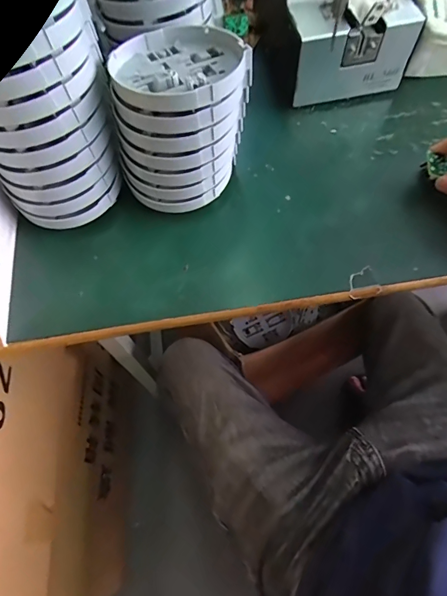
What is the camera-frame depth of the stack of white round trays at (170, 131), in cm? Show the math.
Edge pixels: (179, 27), (179, 213)
Actual span parallel to the image plane ≈ 16.2 cm
Span in the image = 213 − 27 = 186 px
Focal length ≈ 390 px
Depth = focal length × actual span ÷ span in the image = 390 × 16.2 ÷ 186 = 34.0 cm
